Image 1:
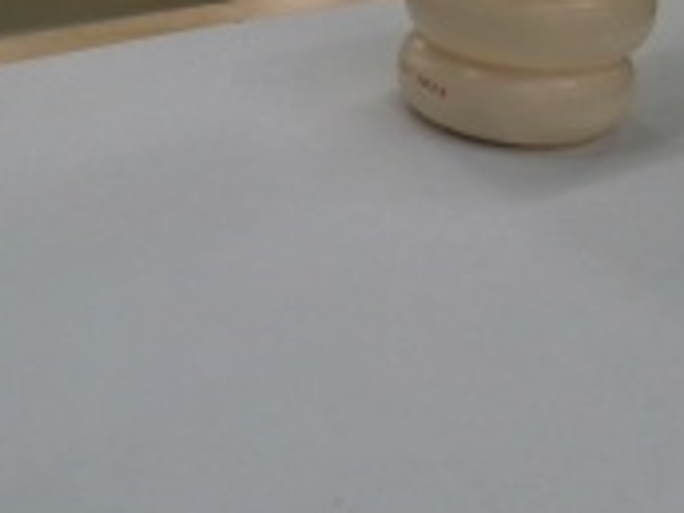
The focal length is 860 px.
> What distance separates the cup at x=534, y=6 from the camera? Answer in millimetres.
334 millimetres
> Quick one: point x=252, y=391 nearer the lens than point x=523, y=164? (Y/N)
Y
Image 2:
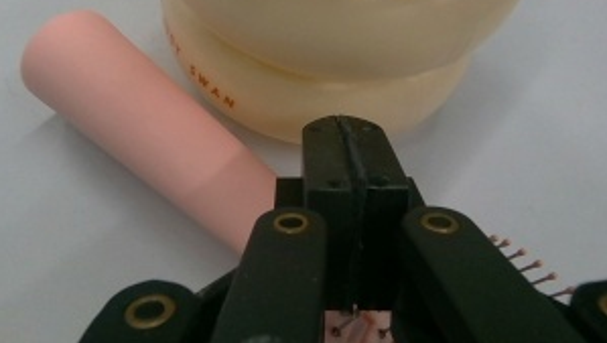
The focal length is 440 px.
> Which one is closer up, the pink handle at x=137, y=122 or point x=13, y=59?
the pink handle at x=137, y=122
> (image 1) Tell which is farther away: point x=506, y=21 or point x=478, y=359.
point x=506, y=21
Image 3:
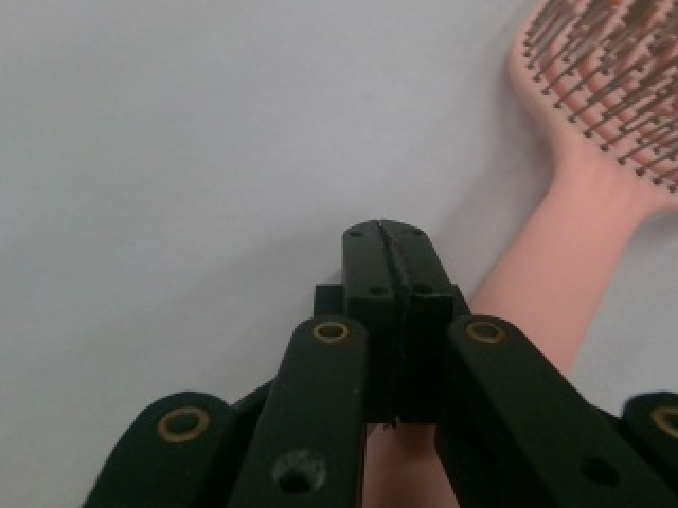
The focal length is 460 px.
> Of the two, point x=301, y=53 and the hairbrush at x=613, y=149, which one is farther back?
point x=301, y=53
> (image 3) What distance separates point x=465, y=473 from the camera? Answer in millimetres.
71 millimetres
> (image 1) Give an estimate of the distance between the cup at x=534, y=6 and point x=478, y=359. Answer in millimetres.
158 millimetres
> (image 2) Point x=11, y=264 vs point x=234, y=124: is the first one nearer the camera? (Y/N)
Y
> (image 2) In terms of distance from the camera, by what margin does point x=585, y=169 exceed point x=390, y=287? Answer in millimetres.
67 millimetres
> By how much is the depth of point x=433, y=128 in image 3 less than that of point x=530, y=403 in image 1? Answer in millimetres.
78 millimetres
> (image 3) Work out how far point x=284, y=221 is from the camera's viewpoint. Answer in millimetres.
137 millimetres
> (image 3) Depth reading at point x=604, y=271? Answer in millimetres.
112 millimetres
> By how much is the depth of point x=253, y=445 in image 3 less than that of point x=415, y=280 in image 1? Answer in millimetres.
223 millimetres
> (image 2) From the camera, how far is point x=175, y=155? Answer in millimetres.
115 millimetres
